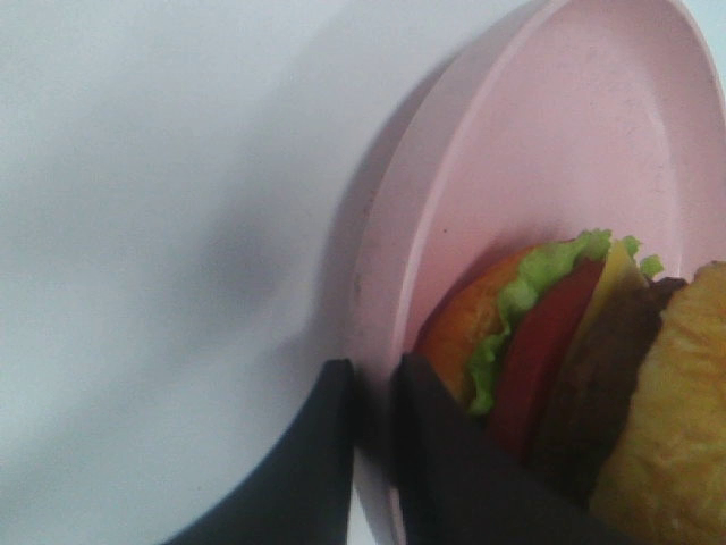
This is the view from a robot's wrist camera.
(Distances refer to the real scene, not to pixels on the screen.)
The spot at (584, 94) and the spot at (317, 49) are 9 cm apart.
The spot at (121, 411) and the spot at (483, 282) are 10 cm apart.
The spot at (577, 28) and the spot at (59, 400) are 18 cm apart.
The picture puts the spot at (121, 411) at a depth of 14 cm.
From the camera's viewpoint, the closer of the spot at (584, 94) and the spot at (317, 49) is the spot at (317, 49).
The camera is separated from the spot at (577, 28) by 18 cm.
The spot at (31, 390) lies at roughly 13 cm from the camera.
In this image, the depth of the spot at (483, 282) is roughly 15 cm.
